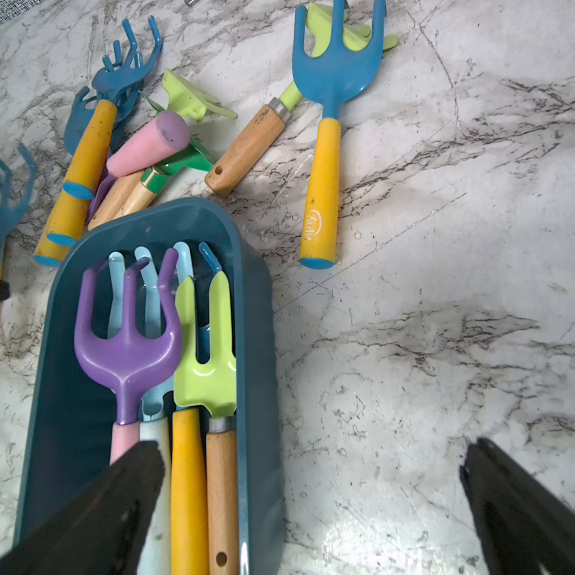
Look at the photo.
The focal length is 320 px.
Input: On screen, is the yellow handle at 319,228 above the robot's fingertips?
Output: Yes.
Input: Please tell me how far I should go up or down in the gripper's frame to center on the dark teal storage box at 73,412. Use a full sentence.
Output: The up/down move of the end effector in its own frame that lines it up with the dark teal storage box at 73,412 is 3.9 inches down.
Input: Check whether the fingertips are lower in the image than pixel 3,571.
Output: No.
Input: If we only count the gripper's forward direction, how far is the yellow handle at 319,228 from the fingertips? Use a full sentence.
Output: The remaining forward travel before the fingers are even with the yellow handle at 319,228 is 5.9 inches.
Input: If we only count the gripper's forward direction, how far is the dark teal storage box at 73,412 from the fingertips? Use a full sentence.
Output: The remaining forward travel before the fingers are even with the dark teal storage box at 73,412 is 4.2 inches.
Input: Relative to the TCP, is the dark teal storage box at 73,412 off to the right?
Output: no
